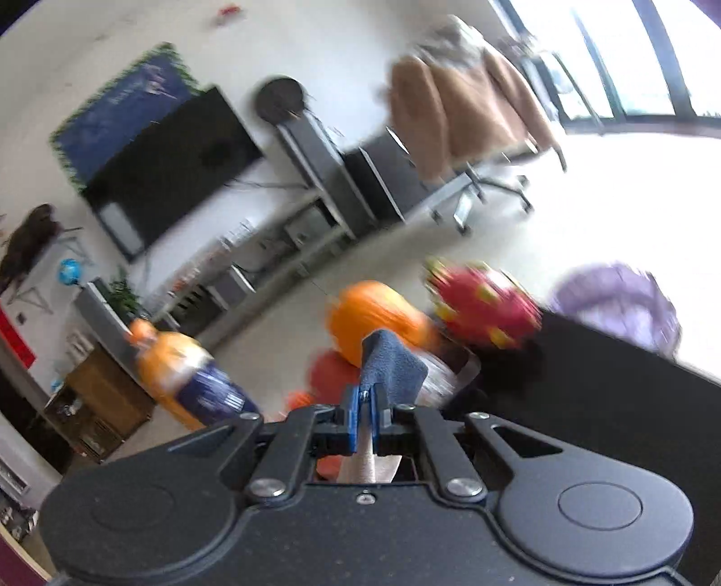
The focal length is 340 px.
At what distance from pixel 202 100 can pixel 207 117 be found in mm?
144

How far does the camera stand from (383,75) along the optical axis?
2.137m

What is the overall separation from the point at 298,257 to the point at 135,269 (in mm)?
1179

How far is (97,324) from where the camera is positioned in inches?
68.36

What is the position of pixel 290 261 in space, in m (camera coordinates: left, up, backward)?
(0.498, 0.331, -2.137)

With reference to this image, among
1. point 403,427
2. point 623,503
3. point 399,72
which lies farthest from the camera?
point 399,72

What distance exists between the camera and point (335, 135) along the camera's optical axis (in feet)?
7.029

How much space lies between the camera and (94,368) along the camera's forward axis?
5.425 feet

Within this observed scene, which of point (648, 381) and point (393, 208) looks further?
point (393, 208)

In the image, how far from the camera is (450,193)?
215.3cm

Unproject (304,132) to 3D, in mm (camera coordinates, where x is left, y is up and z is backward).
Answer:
(410, 1173, -1956)

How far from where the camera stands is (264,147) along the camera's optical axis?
203.6 cm

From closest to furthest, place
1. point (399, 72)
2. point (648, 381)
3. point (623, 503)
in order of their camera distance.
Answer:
1. point (623, 503)
2. point (648, 381)
3. point (399, 72)

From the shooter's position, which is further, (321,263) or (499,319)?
(321,263)

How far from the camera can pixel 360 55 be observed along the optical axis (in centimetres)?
202.9

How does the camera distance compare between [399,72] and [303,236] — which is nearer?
[399,72]

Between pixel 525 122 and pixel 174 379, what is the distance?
5.105 ft

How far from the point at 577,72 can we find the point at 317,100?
188.9 centimetres

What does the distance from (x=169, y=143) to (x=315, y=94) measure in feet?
3.519

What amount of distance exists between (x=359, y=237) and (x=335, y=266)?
29.8 cm

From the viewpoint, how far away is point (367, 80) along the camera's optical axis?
2112mm

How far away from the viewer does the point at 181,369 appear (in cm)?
31.8

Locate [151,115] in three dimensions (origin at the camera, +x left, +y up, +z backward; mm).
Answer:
(1469, 1338, -1648)
